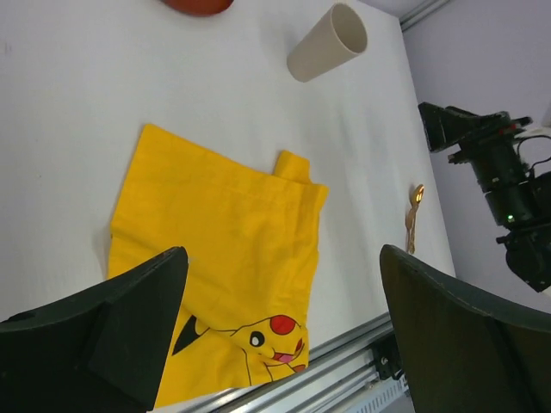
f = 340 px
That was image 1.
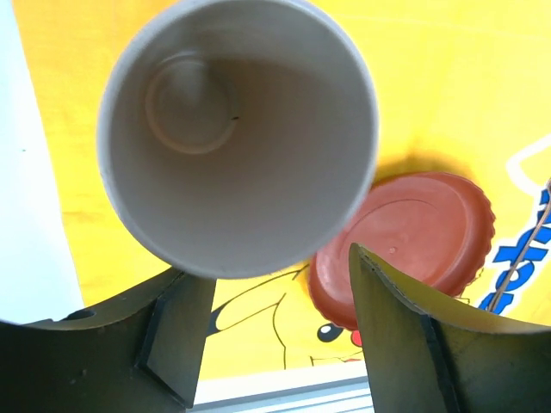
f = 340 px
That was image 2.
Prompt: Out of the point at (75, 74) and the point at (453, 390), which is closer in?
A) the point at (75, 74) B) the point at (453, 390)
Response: B

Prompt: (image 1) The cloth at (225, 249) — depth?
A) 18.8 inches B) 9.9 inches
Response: A

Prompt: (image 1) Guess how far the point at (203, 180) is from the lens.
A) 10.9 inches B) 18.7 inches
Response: B

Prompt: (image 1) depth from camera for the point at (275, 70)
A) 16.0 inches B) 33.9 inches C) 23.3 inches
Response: C

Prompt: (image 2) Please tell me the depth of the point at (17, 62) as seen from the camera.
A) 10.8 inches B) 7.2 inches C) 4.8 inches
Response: B

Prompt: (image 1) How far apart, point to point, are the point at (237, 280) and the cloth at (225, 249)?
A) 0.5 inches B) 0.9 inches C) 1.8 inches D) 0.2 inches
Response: C

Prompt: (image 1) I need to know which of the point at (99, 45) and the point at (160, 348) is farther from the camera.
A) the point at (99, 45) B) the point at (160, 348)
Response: A

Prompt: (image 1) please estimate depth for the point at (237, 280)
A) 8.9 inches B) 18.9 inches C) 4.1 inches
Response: B

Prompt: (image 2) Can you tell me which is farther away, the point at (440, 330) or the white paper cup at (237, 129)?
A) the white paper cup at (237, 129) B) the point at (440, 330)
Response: A

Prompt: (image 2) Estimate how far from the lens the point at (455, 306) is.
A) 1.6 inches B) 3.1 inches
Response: B

